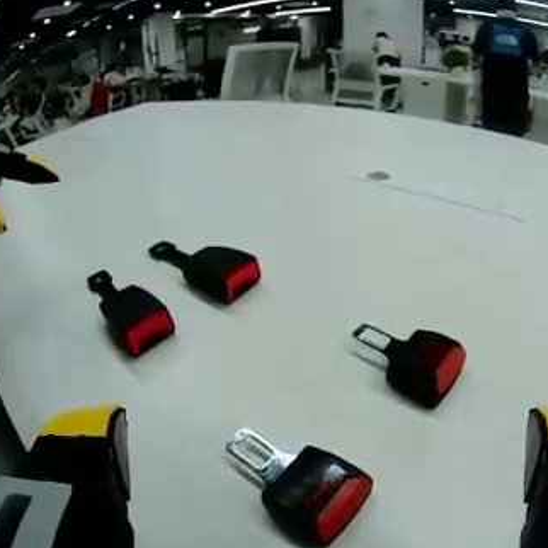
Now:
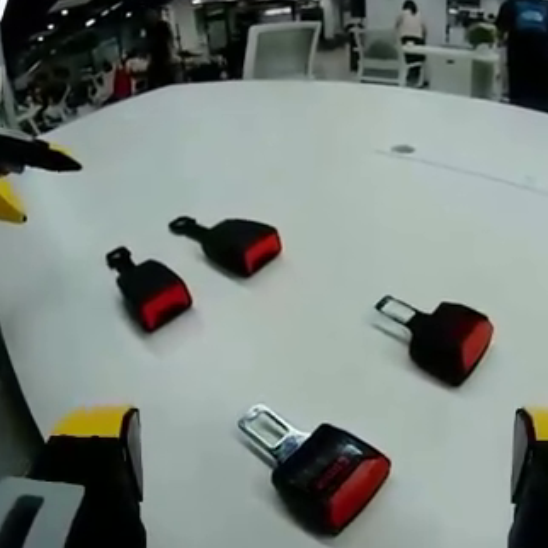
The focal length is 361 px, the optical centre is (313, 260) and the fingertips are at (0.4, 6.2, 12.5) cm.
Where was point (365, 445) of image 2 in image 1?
[348, 464]
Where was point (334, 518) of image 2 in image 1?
[321, 534]
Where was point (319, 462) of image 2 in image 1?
[306, 481]
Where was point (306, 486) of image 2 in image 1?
[294, 504]
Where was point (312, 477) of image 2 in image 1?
[300, 496]
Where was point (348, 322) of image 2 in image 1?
[326, 349]
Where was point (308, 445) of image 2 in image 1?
[295, 465]
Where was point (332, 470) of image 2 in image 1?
[319, 489]
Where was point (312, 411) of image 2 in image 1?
[296, 434]
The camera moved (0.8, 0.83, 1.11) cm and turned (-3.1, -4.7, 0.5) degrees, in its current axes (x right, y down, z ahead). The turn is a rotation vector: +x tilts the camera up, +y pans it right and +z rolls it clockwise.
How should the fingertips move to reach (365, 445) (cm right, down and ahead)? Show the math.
Match in image 1: (348, 464)
Lens distortion: noticeable, but triangulation still works here
Corrected for the turn = (348, 464) rotated by (3.1, 4.7, -0.5) degrees = (378, 441)
Parallax in x = 378 - 365 = 13 px
Pixels from centre = 378 - 313 = 65 px
Depth = (focal length * move right - pixels from centre * move ahead) / parallax = (361 * 0.8 - 65 * 1.11) / 13 = (288.8 - 72.15) / 13 = 216.65 / 13 = 16.7 cm
Right of the camera ≈ 2.6 cm
Down from the camera ≈ 9.5 cm
From the fingertips = (right, down, depth) - fingertips = (2.6, 9.5, 16.7) - (0.4, 6.2, 12.5) = (2.2, 3.3, 4.2) cm
Would the fingertips close on that exact spot? no
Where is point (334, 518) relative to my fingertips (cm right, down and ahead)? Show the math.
Match in image 1: (321, 534)
Lens distortion: too large to triangulate
Depth by eye ≈ 14.5 cm
Right of the camera ≈ 1.0 cm
Down from the camera ≈ 12.8 cm
From the fingertips = (right, down, depth) - fingertips = (1.0, 12.8, 14.5) - (0.4, 6.2, 12.5) = (0.6, 6.6, 2.0) cm
Would the fingertips close on that exact spot? no
